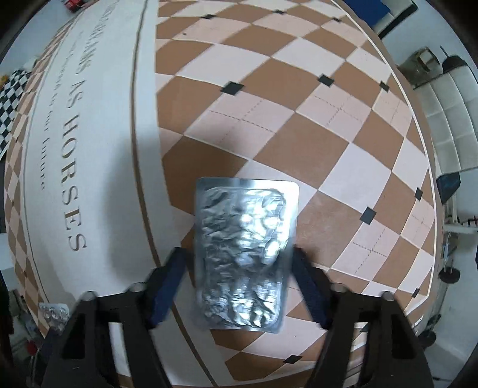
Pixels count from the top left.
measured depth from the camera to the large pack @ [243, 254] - 11 cm
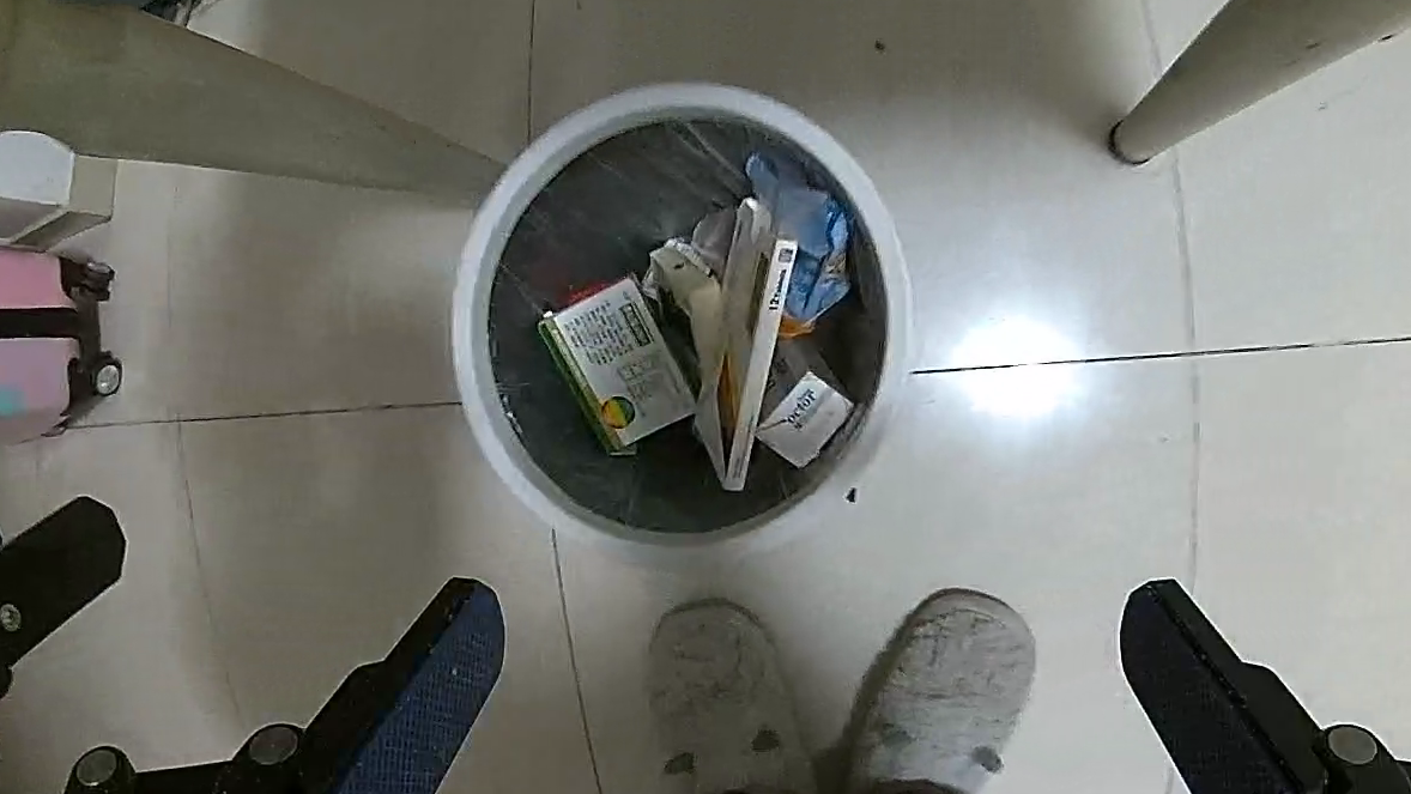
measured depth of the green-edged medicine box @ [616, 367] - 43 cm
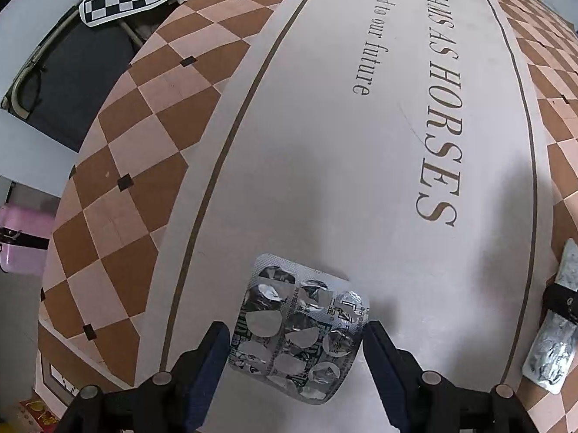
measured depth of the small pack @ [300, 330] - 11 cm
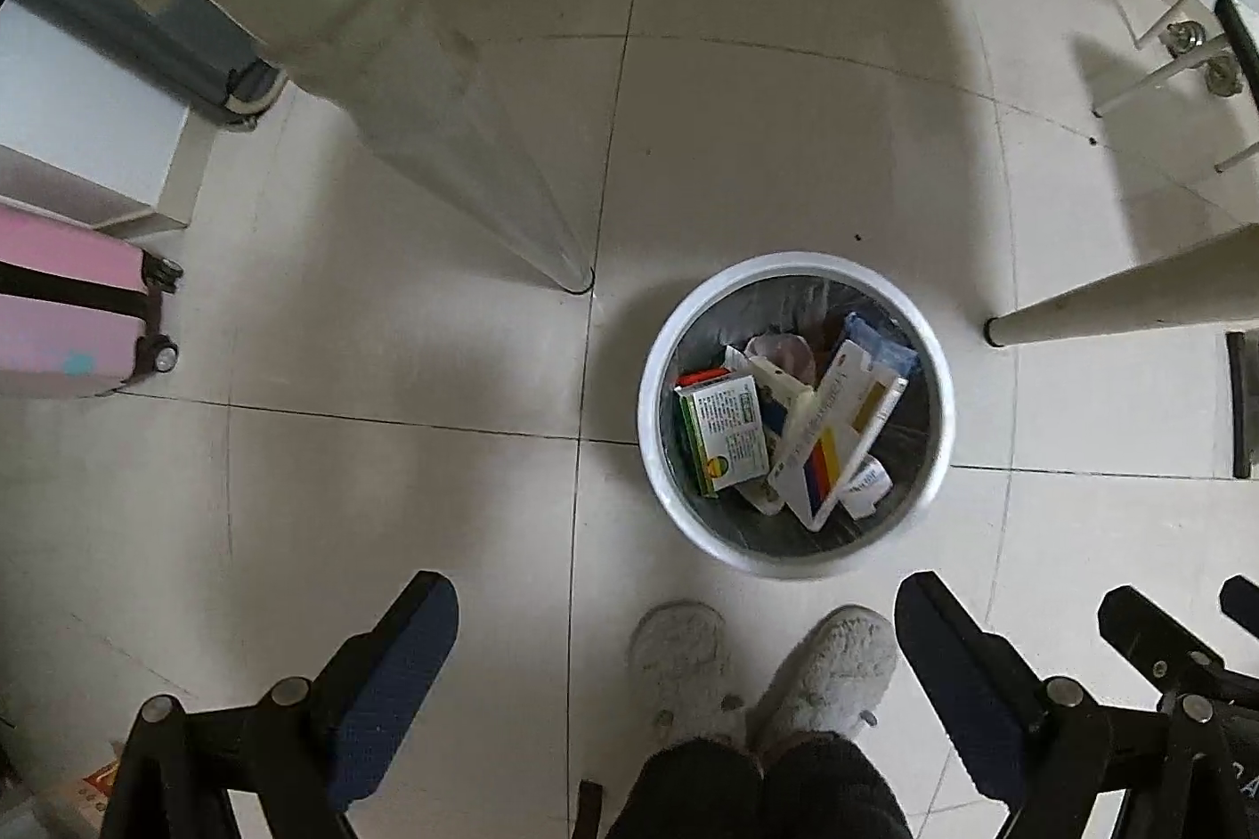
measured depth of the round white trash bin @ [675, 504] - 40 cm
